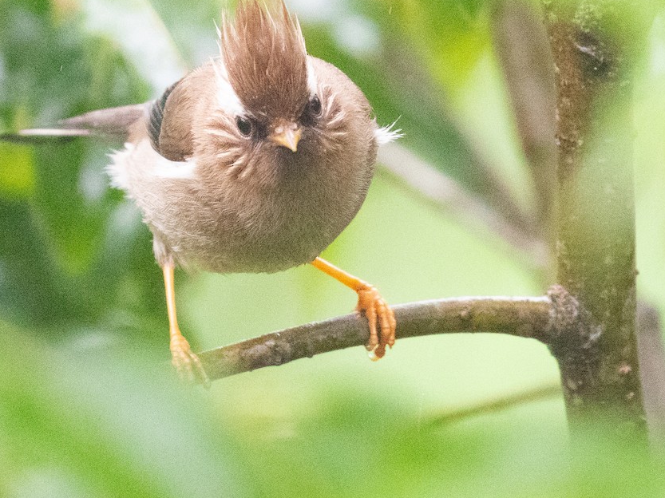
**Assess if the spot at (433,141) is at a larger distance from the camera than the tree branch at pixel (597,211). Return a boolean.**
true

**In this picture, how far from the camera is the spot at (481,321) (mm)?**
The spot at (481,321) sits about 345mm away.

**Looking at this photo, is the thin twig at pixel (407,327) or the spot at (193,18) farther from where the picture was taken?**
The spot at (193,18) is deeper.

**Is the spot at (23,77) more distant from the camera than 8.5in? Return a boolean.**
true

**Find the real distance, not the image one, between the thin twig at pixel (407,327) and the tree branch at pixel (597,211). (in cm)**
Straight line: 5.5cm.

